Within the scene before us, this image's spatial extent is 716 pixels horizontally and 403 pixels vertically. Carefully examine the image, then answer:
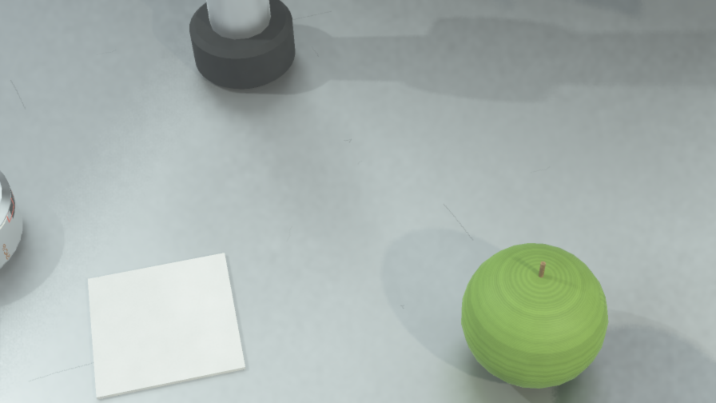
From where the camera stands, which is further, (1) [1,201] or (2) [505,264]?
(1) [1,201]

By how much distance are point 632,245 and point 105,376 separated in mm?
310

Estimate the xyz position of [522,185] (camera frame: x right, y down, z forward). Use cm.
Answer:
(10.2, -1.0, 65.5)

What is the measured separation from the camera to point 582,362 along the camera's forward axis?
1.730ft

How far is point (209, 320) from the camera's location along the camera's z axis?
59.3cm

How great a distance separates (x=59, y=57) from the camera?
2.436 ft

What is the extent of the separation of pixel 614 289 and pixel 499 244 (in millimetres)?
71

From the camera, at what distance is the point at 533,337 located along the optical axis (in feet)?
1.69

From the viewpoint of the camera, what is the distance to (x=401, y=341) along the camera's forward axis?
1.916 feet

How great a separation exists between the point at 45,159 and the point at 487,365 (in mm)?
322

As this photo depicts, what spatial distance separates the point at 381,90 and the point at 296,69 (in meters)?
0.06

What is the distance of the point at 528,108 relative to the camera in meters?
0.70

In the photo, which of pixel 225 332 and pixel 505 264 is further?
pixel 225 332

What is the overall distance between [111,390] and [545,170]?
29.4 centimetres

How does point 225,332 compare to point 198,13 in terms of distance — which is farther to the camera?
point 198,13

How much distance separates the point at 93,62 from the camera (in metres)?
0.74

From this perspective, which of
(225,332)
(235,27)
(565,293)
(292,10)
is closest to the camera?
(565,293)

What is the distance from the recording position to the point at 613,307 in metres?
0.59

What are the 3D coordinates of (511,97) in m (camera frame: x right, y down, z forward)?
(0.103, -0.069, 0.705)

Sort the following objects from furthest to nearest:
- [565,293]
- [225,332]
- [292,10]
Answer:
[292,10]
[225,332]
[565,293]

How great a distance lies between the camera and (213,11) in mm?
688

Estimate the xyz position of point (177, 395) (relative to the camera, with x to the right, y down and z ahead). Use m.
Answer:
(-0.096, 0.104, 0.565)

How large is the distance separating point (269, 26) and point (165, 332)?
0.23 m
